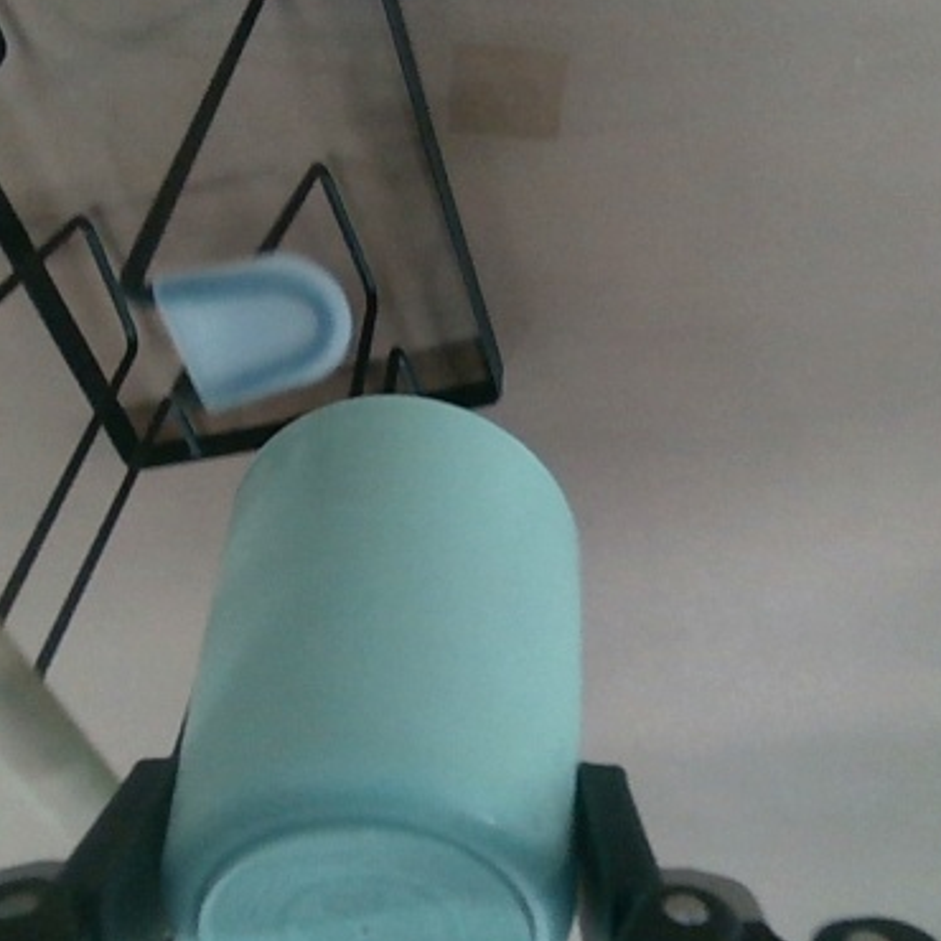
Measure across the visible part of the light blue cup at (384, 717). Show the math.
Real span ≈ 5.8 cm
Edges: (189, 711), (578, 724)
Span in the image = √((578 - 189)² + (724 - 711)²) = 389 px
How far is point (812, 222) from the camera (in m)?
0.279
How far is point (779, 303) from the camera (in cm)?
29.5
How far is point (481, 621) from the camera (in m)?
0.147
